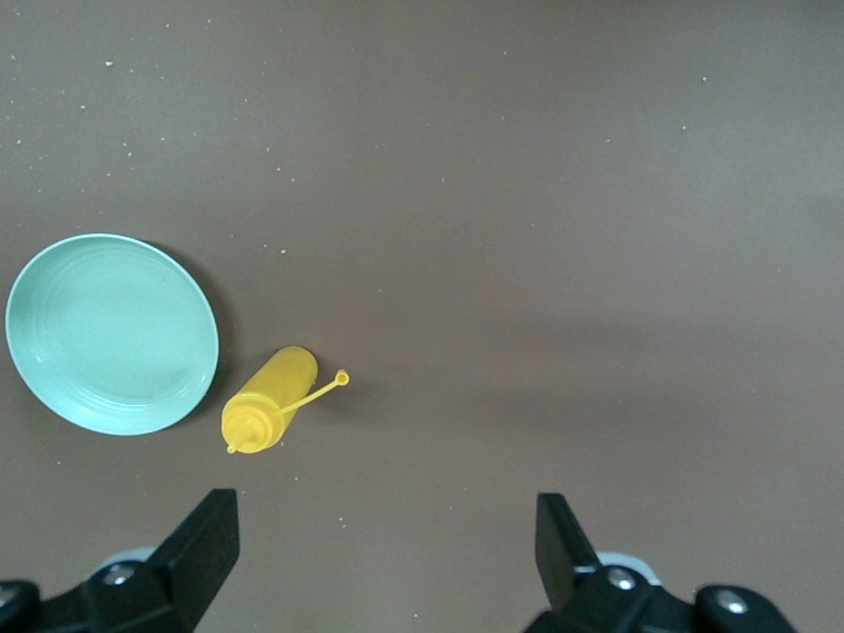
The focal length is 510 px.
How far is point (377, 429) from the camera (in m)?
0.529
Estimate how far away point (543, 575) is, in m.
0.138
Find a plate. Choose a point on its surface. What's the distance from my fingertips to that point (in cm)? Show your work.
Where the fingertips would meet: at (392, 504), depth ~ 16.4 cm
Plate: at (112, 339), depth ~ 50.3 cm
Ahead = object depth - fingertip depth = 50.3 - 16.4 = 33.9 cm
Right of the fingertips ~ -30.0 cm
Down from the fingertips ~ -3.9 cm
Total distance = sqrt(ahead**2 + right**2 + down**2) = sqrt(33.9**2 + (-30.0)**2 + (-3.9)**2) = 45.4 cm
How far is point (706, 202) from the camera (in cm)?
48.1
